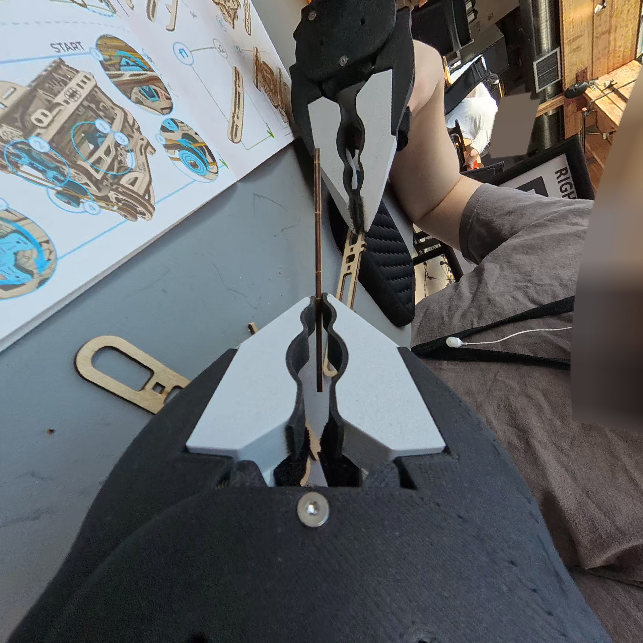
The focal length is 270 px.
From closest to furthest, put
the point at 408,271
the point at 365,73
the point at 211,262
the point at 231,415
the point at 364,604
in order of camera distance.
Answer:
the point at 364,604 < the point at 231,415 < the point at 211,262 < the point at 365,73 < the point at 408,271

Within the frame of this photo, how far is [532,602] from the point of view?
40 millimetres

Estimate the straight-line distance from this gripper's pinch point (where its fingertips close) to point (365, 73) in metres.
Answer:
0.163

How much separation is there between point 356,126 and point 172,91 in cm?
14.4

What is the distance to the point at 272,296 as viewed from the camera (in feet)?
0.561

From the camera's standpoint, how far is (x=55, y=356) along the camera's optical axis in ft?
0.283

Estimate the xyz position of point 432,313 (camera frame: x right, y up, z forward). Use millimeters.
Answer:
(152, 11, 371)

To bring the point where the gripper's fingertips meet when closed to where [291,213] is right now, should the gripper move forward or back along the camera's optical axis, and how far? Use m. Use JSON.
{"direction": "forward", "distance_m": 0.052}

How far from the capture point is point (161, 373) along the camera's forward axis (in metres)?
0.107

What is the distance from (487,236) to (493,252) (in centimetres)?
4.4

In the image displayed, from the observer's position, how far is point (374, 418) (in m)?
0.071

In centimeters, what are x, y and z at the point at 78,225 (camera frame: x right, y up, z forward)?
(-8.5, 3.4, 9.4)

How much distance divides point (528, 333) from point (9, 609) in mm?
371

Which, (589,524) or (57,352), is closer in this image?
(57,352)

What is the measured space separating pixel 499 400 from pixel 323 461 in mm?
194

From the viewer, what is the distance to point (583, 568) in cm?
19.8

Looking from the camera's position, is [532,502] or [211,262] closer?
[532,502]

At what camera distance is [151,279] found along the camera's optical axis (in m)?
0.114

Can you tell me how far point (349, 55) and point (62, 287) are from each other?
0.222m

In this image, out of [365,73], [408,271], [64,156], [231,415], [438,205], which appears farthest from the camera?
[438,205]

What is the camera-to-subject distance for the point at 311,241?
0.220m

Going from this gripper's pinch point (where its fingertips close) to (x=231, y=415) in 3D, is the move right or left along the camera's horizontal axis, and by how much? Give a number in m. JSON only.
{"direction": "left", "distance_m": 0.023}

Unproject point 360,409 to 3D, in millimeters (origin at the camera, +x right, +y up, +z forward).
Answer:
(11, -24, 74)

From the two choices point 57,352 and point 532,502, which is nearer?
point 532,502

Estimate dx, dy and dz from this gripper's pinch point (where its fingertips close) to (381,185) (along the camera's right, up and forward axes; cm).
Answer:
(4.4, 8.5, 4.4)

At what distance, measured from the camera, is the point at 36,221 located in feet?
0.282

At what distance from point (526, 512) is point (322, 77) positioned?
0.851 feet
